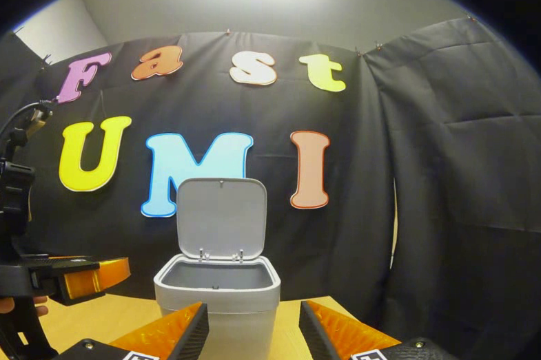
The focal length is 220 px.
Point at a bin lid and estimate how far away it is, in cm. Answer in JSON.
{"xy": [221, 202], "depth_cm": 44.4}
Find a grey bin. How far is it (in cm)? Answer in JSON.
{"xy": [225, 276], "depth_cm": 45.5}
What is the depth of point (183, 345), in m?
0.088
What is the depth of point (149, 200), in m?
0.616
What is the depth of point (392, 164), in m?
0.698
